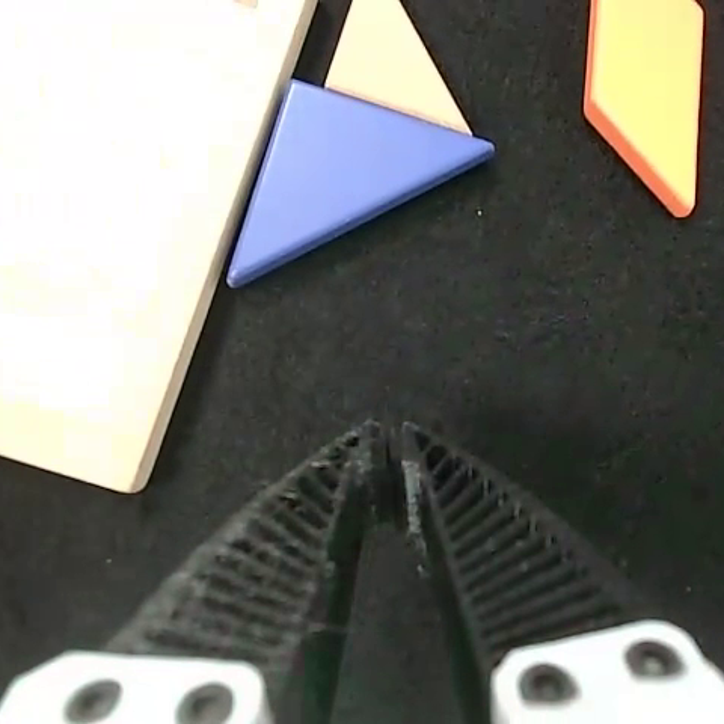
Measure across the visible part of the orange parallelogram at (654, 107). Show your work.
True size ~ 2.8 cm
Edge pixels: (584, 104), (699, 109)
Size in the image = sqrt((699 - 584)**2 + (109 - 104)**2) = 115 px
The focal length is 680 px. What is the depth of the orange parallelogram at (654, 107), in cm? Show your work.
Distance = focal length * true size / size in the image = 680 * 2.8 / 115 = 16.6 cm
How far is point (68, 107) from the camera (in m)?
0.16
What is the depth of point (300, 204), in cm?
15.0
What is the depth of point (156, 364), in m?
0.15
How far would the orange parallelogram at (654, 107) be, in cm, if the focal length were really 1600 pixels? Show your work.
Distance = focal length * true size / size in the image = 1600 * 2.8 / 115 = 39.0 cm
